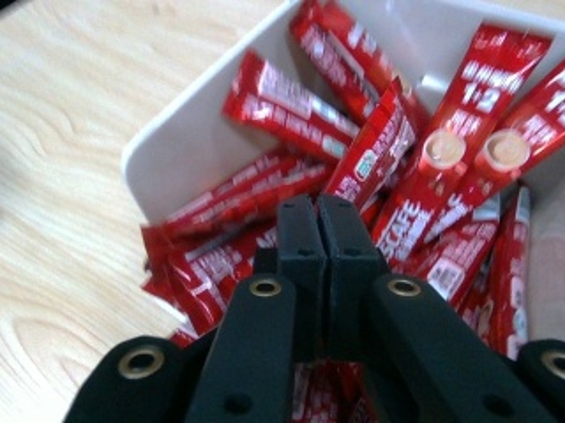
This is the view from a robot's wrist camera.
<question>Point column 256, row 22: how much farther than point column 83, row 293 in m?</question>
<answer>That's about 0.134 m.</answer>
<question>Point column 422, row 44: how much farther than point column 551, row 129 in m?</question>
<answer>That's about 0.032 m.</answer>
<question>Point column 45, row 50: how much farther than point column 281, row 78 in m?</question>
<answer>That's about 0.189 m.</answer>
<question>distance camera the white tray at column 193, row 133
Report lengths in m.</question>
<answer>I'd estimate 0.141 m.</answer>
